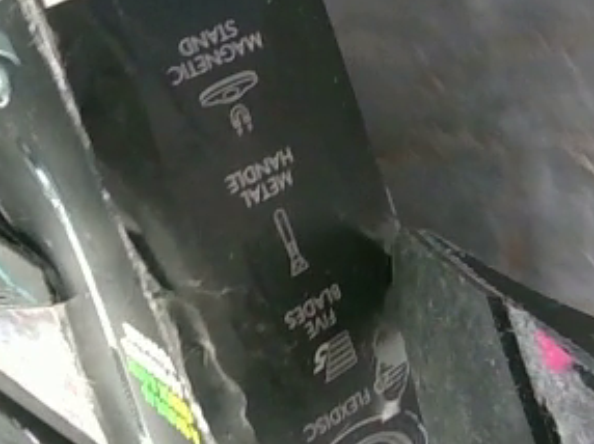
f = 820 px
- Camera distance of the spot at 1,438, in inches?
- ~17.0 in
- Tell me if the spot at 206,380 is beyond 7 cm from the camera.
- yes
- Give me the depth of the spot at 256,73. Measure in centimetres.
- ~13.9 cm
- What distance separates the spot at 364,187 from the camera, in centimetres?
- ~15.4 cm
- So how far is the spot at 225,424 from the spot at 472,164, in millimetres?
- ~97 mm
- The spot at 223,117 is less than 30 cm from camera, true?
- yes
